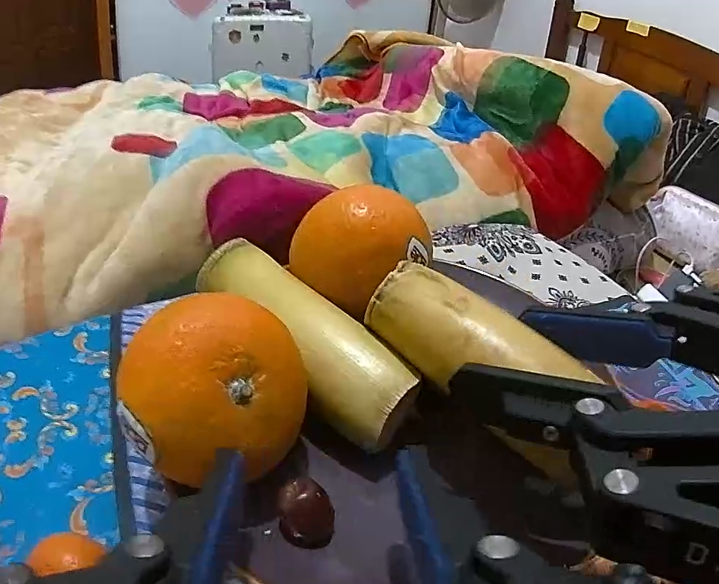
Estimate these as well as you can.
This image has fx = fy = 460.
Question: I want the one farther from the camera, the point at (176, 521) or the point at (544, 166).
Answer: The point at (544, 166).

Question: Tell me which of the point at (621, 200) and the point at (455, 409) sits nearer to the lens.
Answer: The point at (455, 409).

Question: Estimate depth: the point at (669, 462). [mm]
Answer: Approx. 80 millimetres.

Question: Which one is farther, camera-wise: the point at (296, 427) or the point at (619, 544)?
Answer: The point at (296, 427).

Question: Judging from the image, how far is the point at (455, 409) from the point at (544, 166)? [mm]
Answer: Approx. 512 millimetres.

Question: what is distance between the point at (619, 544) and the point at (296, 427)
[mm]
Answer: Approx. 102 millimetres.

